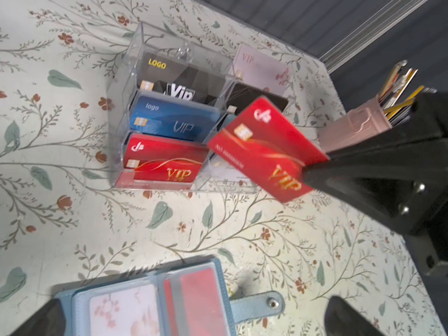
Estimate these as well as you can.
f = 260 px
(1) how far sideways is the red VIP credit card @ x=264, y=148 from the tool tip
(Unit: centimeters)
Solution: right: 5.1 centimeters
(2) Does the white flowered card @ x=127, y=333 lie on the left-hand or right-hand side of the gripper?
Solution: left
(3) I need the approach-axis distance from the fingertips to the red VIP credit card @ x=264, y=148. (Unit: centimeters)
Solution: 10.4 centimeters
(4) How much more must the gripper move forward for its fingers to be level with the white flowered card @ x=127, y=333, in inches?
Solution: 2.6 inches
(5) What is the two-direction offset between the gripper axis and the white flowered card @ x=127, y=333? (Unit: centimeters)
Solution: left: 4.9 centimeters and down: 11.2 centimeters
